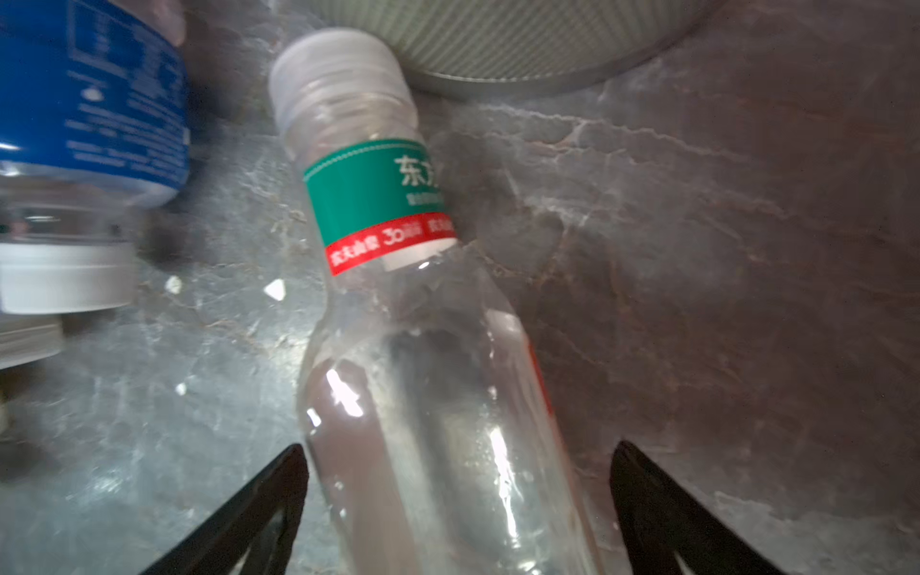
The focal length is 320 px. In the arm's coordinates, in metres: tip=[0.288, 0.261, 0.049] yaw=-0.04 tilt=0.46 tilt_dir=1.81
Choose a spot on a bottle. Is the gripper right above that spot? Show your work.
Bottle: pixel (94, 132)
Going straight down, the gripper lands at: (463, 408)
Offset right in the image ≈ -0.099 m
Offset up in the image ≈ 0.089 m
Image right, in the arm's axes = (cos(yaw), sin(yaw)) = (cos(-0.04), sin(-0.04)) = (0.999, -0.040)
Image up, in the arm's axes = (-sin(yaw), cos(yaw)) = (0.040, 0.999)
Move = offset right · image right + offset up · image up = -0.099 · (0.999, -0.040) + 0.089 · (0.040, 0.999) = (-0.095, 0.093) m
Target = tip + move = (0.288, 0.261) + (-0.095, 0.093) = (0.193, 0.354) m
Distance to move = √((-0.095)² + 0.093²) = 0.133 m
Lined up (within 0.02 m)? 0.133 ≥ 0.02, so no
